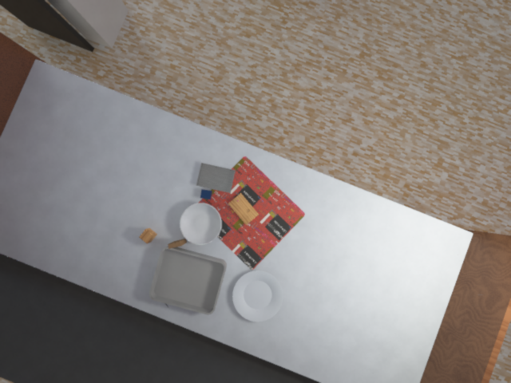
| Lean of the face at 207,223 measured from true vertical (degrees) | 90 |
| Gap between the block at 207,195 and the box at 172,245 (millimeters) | 154 |
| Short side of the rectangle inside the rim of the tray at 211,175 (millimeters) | 78 |
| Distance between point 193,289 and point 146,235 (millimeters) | 250 |
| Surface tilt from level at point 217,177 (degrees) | 0 |
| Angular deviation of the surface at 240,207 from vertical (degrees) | 90 |
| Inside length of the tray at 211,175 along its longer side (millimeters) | 119 |
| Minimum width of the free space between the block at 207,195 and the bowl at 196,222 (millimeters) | 20 |
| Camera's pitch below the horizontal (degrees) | 88 |
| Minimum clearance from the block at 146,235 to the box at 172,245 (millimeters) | 65 |
